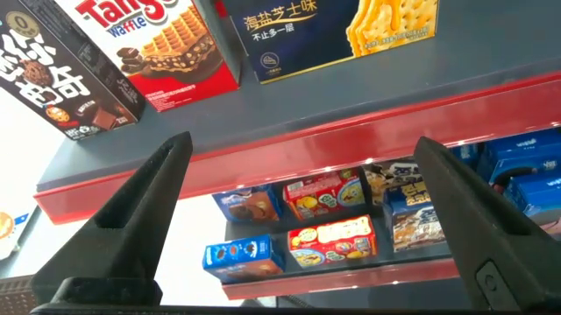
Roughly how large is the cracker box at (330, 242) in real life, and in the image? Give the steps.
True size ≈ 14.4 cm
Endpoints: (290, 251), (374, 234)
Size in the image = √((374 − 290)² + (251 − 234)²) = 86 px
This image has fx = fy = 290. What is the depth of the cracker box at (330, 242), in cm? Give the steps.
Depth = focal length × true size ÷ size in the image = 290 × 14.4 ÷ 86 = 48.6 cm
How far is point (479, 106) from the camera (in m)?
0.198
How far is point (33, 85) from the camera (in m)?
0.242
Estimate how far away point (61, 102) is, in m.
0.257
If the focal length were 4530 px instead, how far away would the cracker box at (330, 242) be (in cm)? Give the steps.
Depth = focal length × true size ÷ size in the image = 4530 × 14.4 ÷ 86 = 758.5 cm
